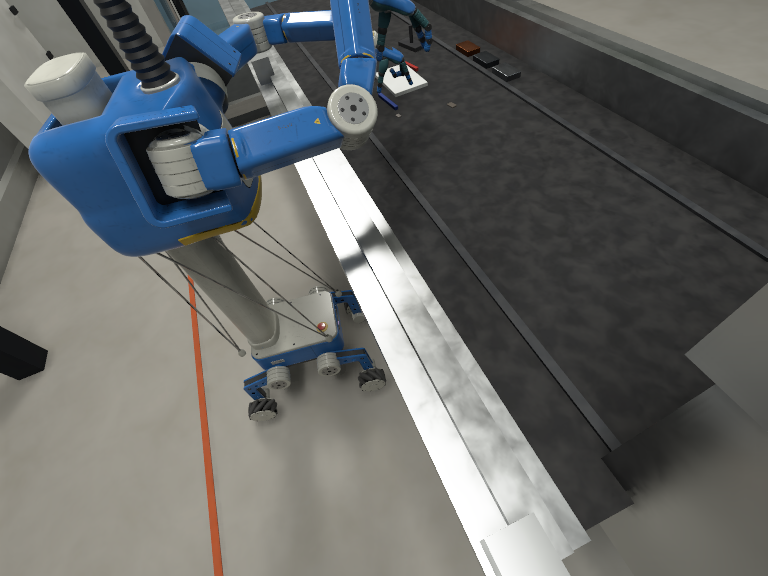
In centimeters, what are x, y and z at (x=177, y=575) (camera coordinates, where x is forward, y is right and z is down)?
(130.8, -74.4, 103.6)

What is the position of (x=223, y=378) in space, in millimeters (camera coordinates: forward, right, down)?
(1756, -776, 438)

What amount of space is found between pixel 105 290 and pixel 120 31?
207.6 cm

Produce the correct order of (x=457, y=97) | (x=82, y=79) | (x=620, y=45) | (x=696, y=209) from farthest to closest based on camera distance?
(x=457, y=97) > (x=620, y=45) > (x=696, y=209) > (x=82, y=79)

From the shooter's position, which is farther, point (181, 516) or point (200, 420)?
point (200, 420)

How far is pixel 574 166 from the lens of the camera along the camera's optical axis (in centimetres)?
102.5

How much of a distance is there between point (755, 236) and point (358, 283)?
2.902ft

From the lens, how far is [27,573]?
1.382m

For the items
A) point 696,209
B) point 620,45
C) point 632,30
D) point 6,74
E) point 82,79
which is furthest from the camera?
point 632,30

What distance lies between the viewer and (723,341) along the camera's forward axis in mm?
294

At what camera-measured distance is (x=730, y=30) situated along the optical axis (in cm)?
298.2

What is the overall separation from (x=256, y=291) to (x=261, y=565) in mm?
974

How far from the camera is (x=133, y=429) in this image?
1667 millimetres

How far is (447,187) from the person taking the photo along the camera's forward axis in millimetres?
1051

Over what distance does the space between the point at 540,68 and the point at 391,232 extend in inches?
42.24

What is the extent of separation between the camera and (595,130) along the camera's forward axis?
3.633 ft

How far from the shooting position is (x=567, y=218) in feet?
3.002

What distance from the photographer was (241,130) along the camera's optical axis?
646 mm

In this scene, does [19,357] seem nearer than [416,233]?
No

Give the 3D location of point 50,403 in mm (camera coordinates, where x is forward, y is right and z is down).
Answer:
(1814, -1667, 577)

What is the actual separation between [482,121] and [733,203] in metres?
0.714

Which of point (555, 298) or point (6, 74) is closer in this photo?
point (555, 298)

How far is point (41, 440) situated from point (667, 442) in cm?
238.1
